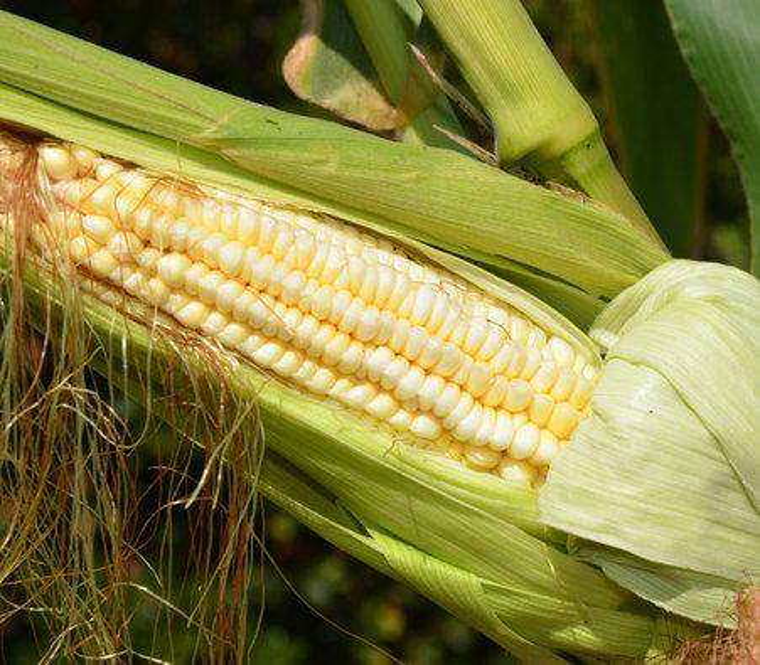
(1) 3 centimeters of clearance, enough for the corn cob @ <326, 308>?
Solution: nope
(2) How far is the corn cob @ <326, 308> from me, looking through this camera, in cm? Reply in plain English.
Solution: About 51.0 centimeters.
